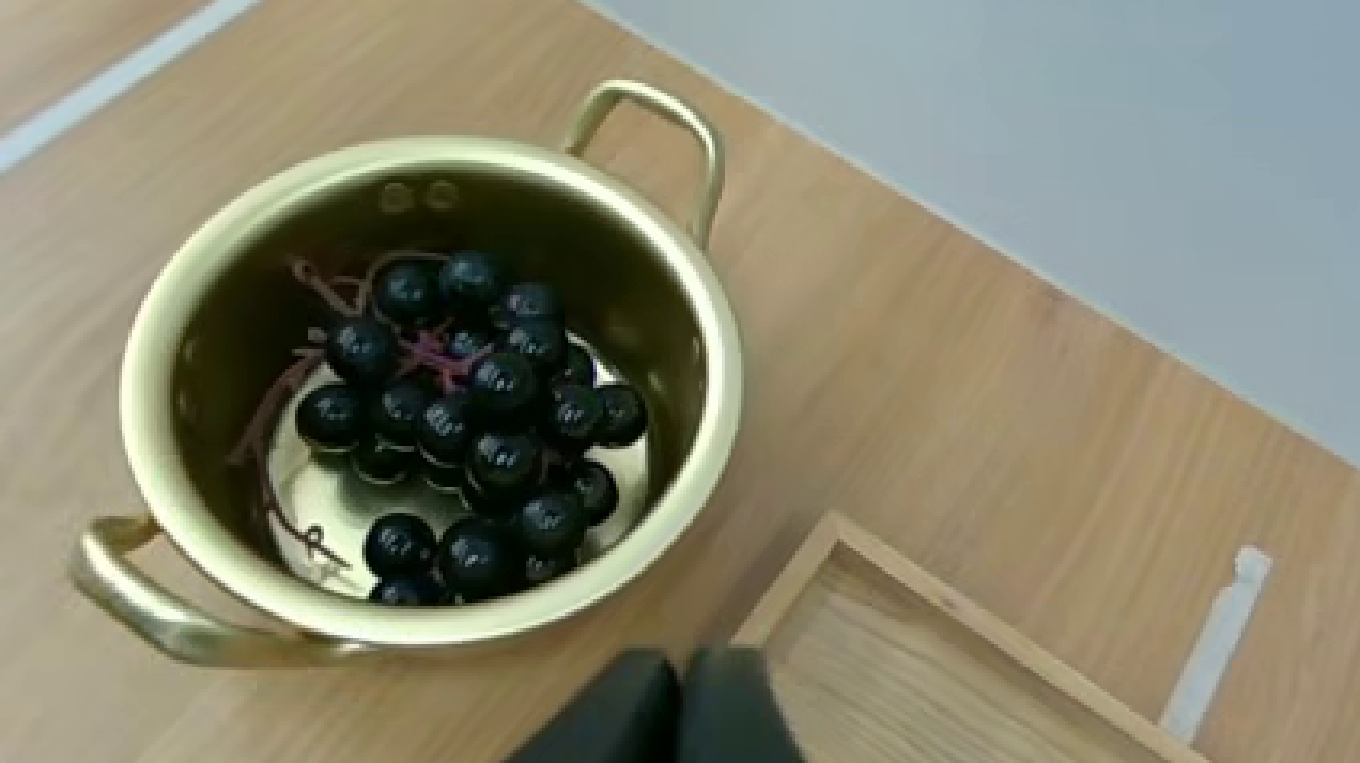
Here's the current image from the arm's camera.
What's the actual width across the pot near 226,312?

Approx. 0.161 metres

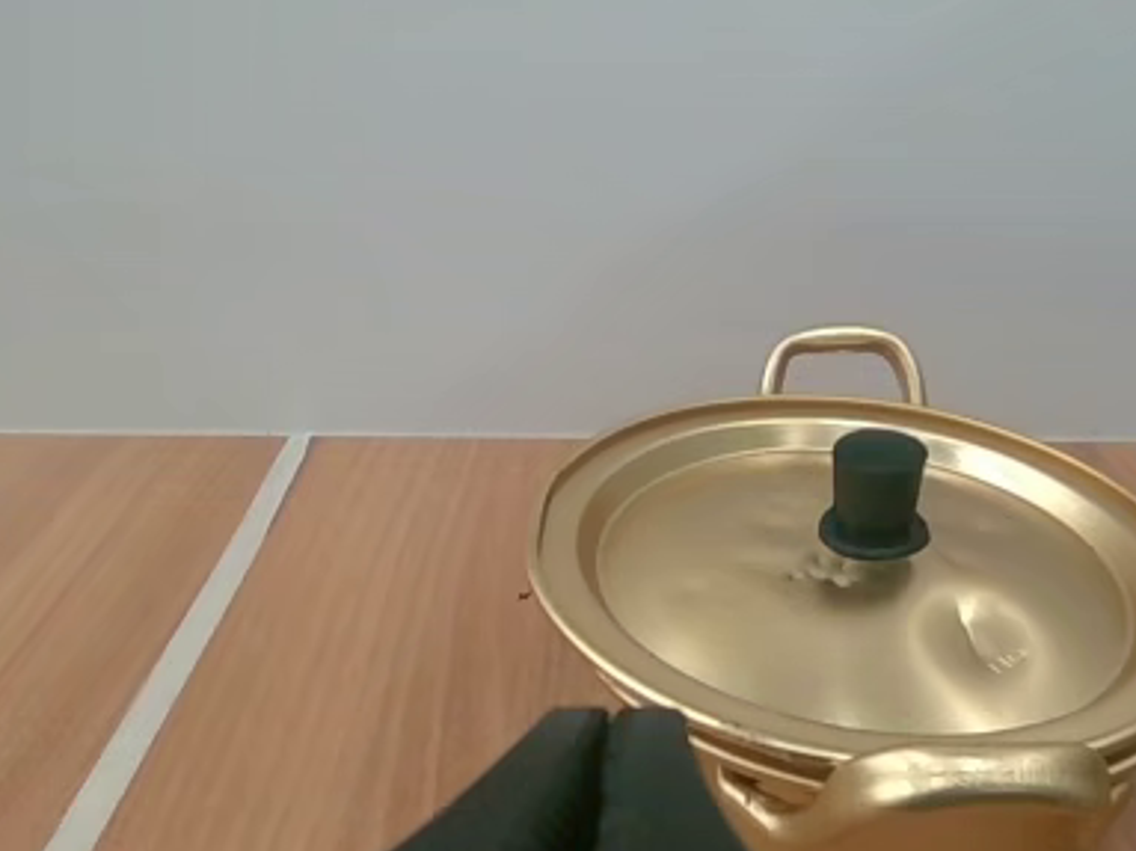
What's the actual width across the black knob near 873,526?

Approx. 0.020 metres

